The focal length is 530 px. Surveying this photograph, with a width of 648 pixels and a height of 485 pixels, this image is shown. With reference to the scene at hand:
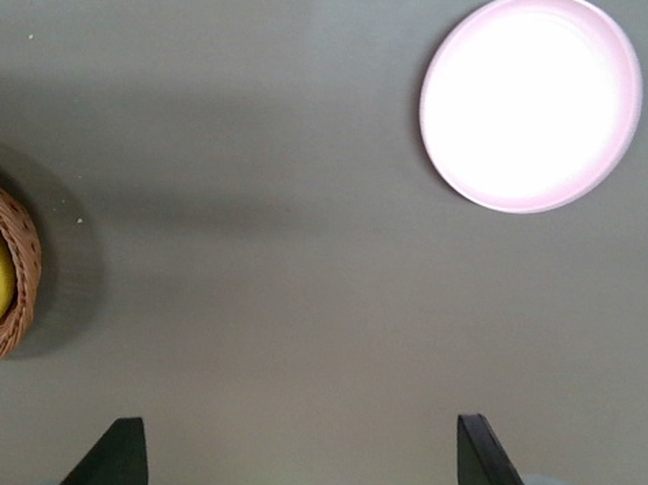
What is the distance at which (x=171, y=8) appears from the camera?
1.560ft

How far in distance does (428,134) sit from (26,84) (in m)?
0.382

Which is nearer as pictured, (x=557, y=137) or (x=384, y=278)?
(x=557, y=137)

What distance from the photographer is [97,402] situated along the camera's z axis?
24.38 inches

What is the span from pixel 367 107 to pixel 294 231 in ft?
0.471

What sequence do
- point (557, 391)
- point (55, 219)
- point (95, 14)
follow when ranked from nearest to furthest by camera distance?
point (95, 14) → point (55, 219) → point (557, 391)

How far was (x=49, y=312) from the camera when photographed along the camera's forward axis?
58.2 cm

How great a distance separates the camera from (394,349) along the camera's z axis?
58.4cm

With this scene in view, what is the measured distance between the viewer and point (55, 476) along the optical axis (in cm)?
65.7

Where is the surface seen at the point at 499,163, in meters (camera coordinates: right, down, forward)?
(0.170, -0.077, 0.505)

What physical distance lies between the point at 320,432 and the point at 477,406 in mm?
185

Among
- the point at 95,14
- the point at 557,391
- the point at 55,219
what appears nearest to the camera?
the point at 95,14

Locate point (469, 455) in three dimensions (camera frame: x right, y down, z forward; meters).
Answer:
(0.037, 0.055, 0.135)

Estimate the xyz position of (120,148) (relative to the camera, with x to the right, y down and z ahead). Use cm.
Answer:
(-19.8, -9.2, 52.0)

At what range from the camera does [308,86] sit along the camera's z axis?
494 mm

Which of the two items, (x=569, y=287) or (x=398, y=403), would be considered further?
(x=398, y=403)

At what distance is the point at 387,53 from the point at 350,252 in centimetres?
19.7

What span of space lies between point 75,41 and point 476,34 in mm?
366

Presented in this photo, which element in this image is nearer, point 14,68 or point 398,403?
point 14,68

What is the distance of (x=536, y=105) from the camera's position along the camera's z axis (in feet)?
1.595

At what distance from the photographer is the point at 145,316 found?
0.580m

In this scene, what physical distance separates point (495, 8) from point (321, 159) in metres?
0.205

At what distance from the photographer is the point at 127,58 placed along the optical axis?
1.611ft
